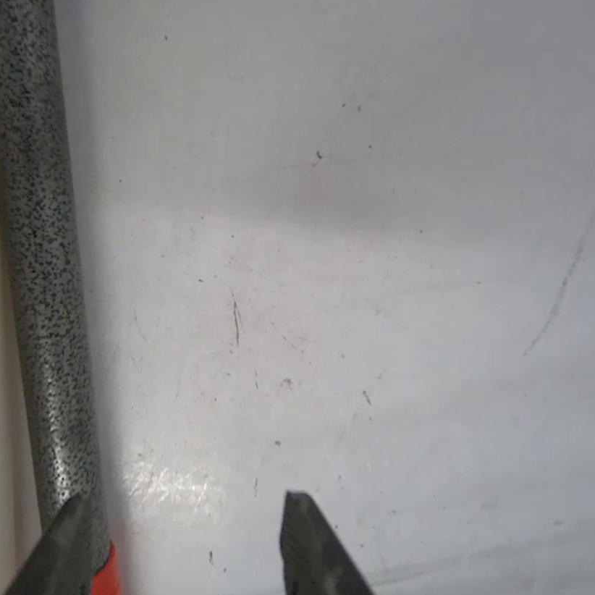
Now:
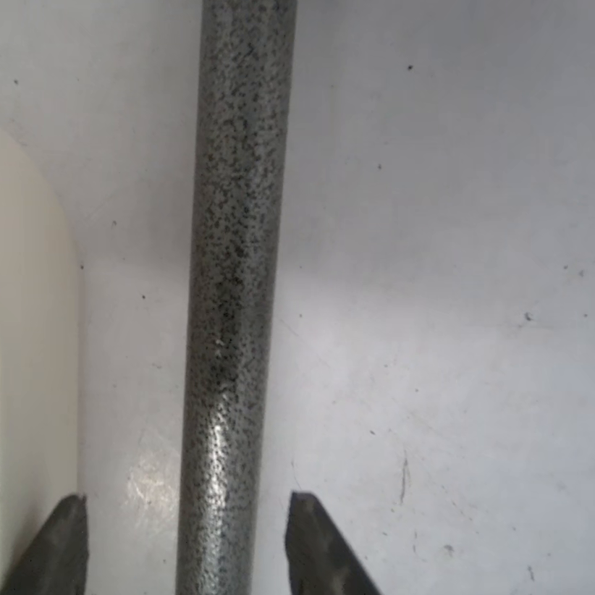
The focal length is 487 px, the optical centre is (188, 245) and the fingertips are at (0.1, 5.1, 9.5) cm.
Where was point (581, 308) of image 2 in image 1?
[365, 140]
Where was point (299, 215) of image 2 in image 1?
[104, 92]
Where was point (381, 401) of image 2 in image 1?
[203, 251]
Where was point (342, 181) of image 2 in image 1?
[137, 55]
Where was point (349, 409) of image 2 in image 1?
[177, 261]
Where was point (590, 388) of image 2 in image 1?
[387, 214]
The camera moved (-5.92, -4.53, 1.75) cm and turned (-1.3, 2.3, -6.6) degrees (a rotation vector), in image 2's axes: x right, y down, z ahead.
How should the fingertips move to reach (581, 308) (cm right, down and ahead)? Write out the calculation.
In image 1: (365, 140)
Lens distortion: small
Without the rotation = (365, 140) rotated by (1.3, -2.3, 6.6) degrees = (355, 150)
Parallax in x = 355 − 581 = -226 px
Pixels from centre = 355 − 188 = 167 px
Depth = (focal length × move right − pixels from centre × move ahead) ÷ parallax = (487 × (-5.92) − 167 × 1.75) ÷ (-226) = (-2883.04 − 292.25) ÷ (-226) = -3175.29 ÷ (-226) = 14.0 cm
Right of the camera = (x − centre x) × depth ÷ focal length = (581 − 188) × 14.0 ÷ 487 = 11.3 cm
Down from the camera = (y − centre y) × depth ÷ focal length = (308 − 245) × 14.0 ÷ 487 = 1.8 cm
Offset = (right, down, depth) − fingertips = (11.3, 1.8, 14.0) − (0.1, 5.1, 9.5) = (11.2, -3.3, 4.5) cm
Would the fingertips close on that exact spot? no
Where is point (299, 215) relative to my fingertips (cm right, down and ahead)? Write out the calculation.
In image 1: (104, 92)
Lens distortion: small
Without the rotation = (104, 92) rotated by (1.3, -2.3, 6.6) degrees = (102, 69)
Parallax in x = 102 − 299 = -197 px
Pixels from centre = 102 − 188 = -86 px
Depth = (focal length × move right − pixels from centre × move ahead) ÷ parallax = (487 × (-5.92) − (-86) × 1.75) ÷ (-197) = (-2883.04 − (-150.5)) ÷ (-197) = -2732.54 ÷ (-197) = 13.9 cm
Right of the camera = (x − centre x) × depth ÷ focal length = (299 − 188) × 13.9 ÷ 487 = 3.2 cm
Down from the camera = (y − centre y) × depth ÷ focal length = (215 − 245) × 13.9 ÷ 487 = -0.9 cm
Offset = (right, down, depth) − fingertips = (3.2, -0.9, 13.9) − (0.1, 5.1, 9.5) = (3.1, -6.0, 4.4) cm
Would the fingertips close on that exact spot? no
